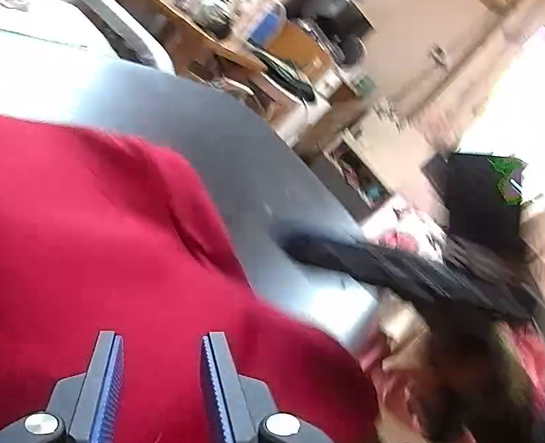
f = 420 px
which nearer the point at (32,72) or the point at (1,437)	the point at (1,437)
spatial distance the point at (1,437) to the point at (32,72)	45.6 cm
depth to the point at (180,128)	59.5 cm
depth reading for the point at (294,112)	232.5 cm
